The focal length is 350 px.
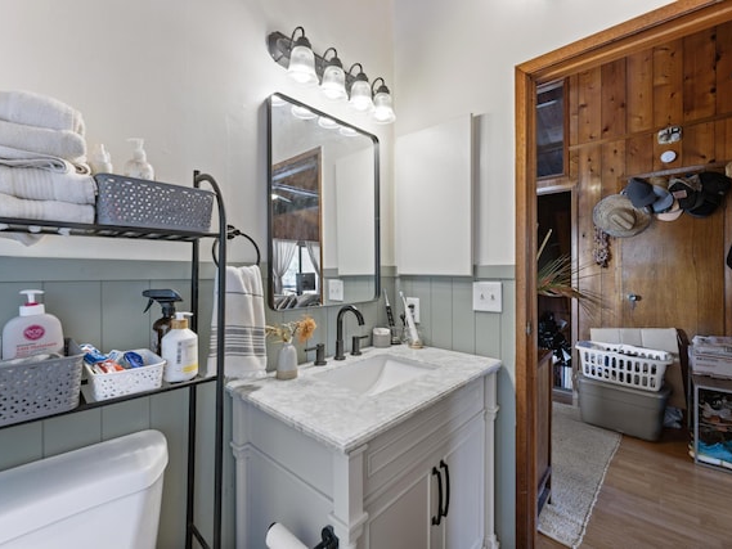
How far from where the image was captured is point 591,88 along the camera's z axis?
120 inches

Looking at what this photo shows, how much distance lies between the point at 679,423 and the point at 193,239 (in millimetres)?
3554

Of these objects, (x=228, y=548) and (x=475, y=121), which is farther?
(x=475, y=121)

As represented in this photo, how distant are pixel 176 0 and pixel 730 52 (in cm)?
350

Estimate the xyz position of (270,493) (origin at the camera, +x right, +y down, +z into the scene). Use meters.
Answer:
(-0.27, 0.63, 1.00)

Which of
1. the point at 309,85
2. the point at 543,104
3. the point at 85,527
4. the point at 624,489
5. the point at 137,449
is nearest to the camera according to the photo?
the point at 85,527

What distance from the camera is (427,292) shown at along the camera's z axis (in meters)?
1.69

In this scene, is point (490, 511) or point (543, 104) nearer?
point (490, 511)

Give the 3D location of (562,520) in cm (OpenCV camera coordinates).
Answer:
(96, 120, 175)

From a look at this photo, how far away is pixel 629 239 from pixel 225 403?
3221 mm

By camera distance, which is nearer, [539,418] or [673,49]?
[539,418]

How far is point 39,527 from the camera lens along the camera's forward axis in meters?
0.63

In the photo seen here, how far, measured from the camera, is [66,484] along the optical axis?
26.9 inches

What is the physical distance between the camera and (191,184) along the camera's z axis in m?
1.03

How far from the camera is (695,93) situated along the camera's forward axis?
8.57 feet

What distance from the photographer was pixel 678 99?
8.76 feet

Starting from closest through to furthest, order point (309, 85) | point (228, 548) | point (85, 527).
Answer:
point (85, 527)
point (228, 548)
point (309, 85)

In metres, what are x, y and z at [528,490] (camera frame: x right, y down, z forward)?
(0.64, 0.86, 1.41)

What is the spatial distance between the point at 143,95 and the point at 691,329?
3.61m

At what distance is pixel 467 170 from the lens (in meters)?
1.47

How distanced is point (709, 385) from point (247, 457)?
272 centimetres

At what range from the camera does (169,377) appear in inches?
30.6

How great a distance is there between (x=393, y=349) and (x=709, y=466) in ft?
7.20
